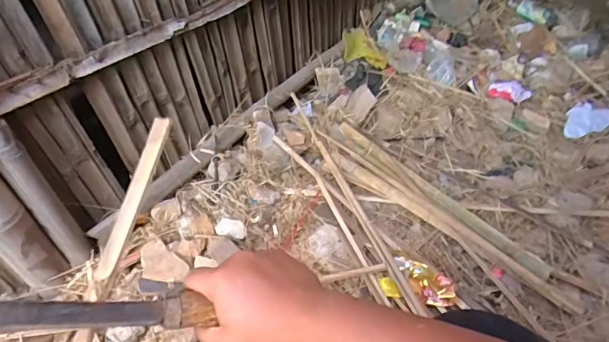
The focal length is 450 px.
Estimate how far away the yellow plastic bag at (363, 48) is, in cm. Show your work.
Opposite edges: (343, 58), (387, 58)
Actual size ≈ 13.3 cm
Size in pixels = 387 - 343 = 44 px
Depth = focal length · actual size / size in pixels = 450 · 13.3 / 44 = 136.0 cm
